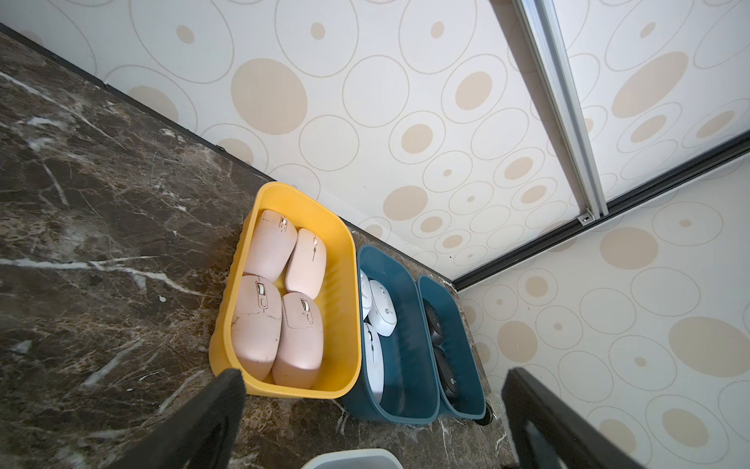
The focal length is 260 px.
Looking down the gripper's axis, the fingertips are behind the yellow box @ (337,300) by 23.7 cm.
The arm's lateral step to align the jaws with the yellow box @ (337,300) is 5.0 cm left.
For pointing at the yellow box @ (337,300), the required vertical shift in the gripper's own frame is down.
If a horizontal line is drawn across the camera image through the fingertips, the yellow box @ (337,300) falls above it.
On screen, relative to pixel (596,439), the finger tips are higher.
